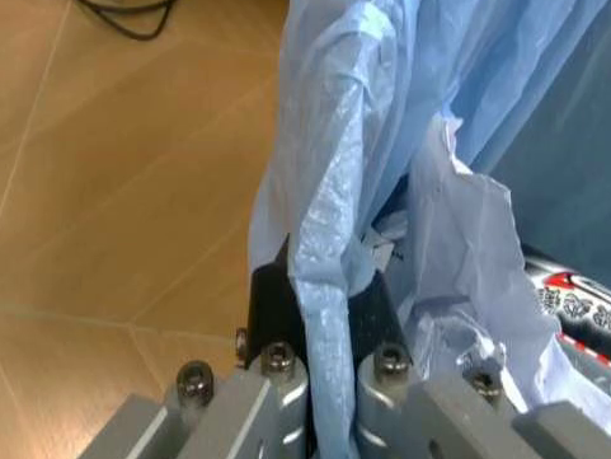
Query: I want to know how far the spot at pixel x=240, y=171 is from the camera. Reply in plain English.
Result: The camera depth at the spot at pixel x=240, y=171 is 0.648m.
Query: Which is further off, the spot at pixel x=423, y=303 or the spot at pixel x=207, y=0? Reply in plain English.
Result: Comparing the spot at pixel x=423, y=303 with the spot at pixel x=207, y=0, the object at greater depth is the spot at pixel x=207, y=0.
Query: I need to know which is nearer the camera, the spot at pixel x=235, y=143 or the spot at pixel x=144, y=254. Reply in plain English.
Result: Comparing how far the spot at pixel x=235, y=143 and the spot at pixel x=144, y=254 are from the camera, the nearer is the spot at pixel x=144, y=254.
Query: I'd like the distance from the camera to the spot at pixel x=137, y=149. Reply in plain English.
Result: From where the picture was taken, the spot at pixel x=137, y=149 is about 0.625m away.
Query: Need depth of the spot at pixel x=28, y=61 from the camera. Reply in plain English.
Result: The spot at pixel x=28, y=61 sits 0.643m from the camera.
